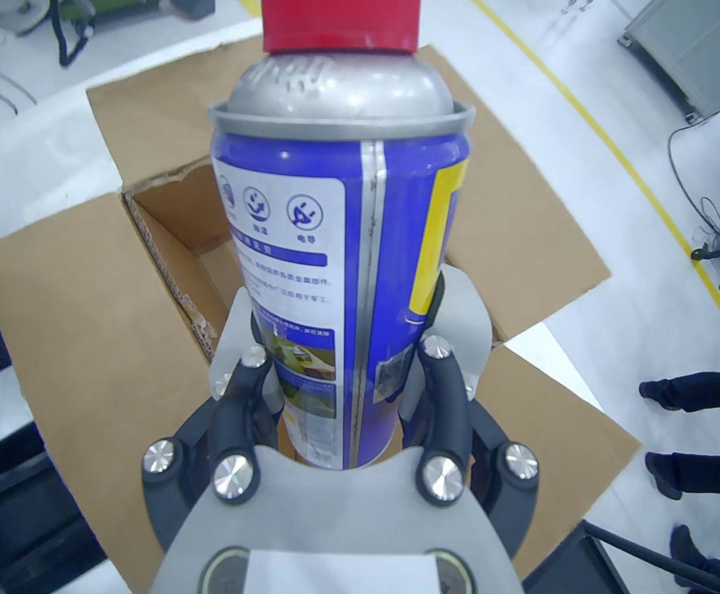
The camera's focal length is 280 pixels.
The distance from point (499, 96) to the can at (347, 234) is 202 centimeters.
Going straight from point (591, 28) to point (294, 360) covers 348 centimeters.
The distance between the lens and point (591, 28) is 195 centimeters.
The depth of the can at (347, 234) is 6 centimeters.
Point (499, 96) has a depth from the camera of 151 centimeters.
